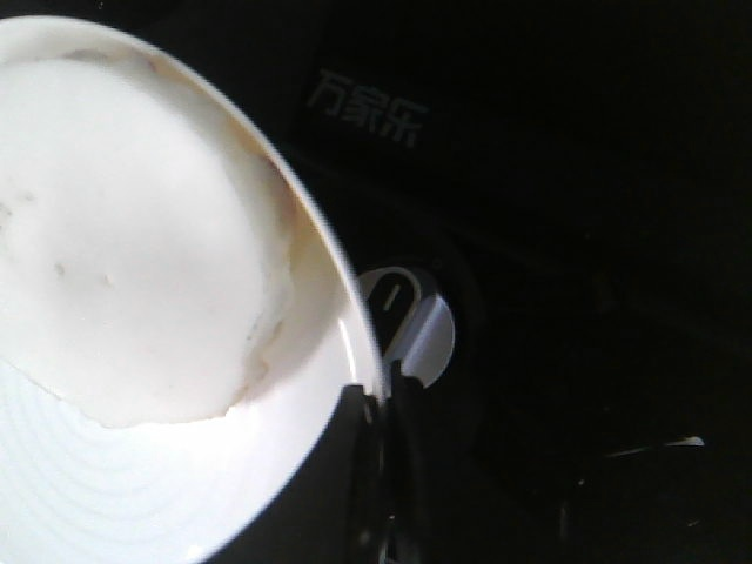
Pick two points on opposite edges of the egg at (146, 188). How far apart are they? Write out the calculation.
True span ≈ 8.5 cm
Opposite edges: (146, 60), (146, 422)
Span in the image = 422 − 60 = 362 px
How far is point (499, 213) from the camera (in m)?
0.193
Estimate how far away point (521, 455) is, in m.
0.189
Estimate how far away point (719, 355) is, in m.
0.173
